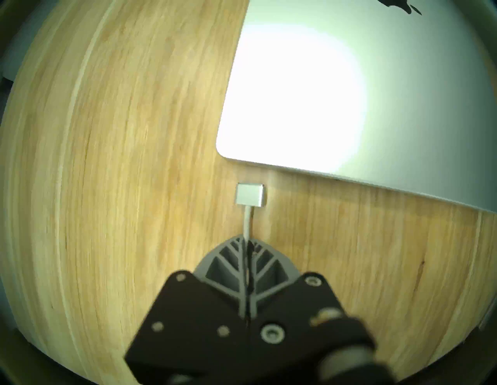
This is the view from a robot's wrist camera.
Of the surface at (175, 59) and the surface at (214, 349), the surface at (175, 59) is lower.
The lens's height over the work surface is 5 inches.
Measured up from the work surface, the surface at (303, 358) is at 3 inches.
